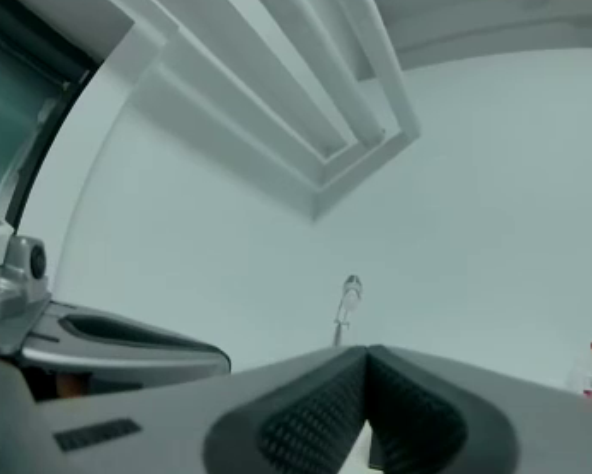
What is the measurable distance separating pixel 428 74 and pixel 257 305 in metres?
1.471

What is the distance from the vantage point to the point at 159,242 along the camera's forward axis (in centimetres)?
74.9

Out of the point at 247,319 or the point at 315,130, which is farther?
the point at 315,130

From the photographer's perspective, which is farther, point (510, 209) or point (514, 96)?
point (514, 96)

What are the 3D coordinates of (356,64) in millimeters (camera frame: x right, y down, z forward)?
(385, -1245, 1589)

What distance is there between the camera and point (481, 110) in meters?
0.905

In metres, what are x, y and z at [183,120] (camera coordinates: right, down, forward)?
(-0.379, -0.368, 0.800)

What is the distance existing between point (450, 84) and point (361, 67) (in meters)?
0.754

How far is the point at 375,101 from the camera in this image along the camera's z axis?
1320mm

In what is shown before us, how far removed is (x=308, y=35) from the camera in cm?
72.9

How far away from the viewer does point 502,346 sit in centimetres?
64.8

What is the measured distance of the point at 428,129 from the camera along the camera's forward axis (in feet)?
3.469

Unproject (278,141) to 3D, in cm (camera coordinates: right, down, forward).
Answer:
(-9.2, -42.9, 113.8)

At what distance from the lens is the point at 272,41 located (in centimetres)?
87.9

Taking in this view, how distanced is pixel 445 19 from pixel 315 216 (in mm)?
1836

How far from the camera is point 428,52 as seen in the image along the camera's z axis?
1.367m

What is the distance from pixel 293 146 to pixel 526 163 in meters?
1.045

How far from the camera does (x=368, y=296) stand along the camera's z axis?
1.009m

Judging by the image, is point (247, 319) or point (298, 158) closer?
point (247, 319)

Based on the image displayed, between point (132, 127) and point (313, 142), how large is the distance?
88.8 centimetres

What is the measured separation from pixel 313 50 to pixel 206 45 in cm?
39.8
